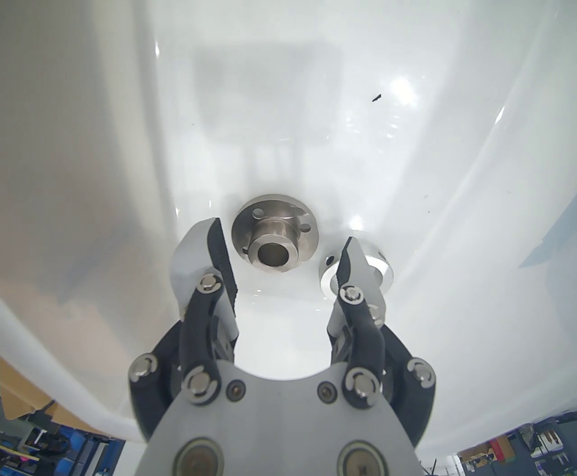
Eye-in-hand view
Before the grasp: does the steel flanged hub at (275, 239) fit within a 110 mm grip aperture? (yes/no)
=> yes
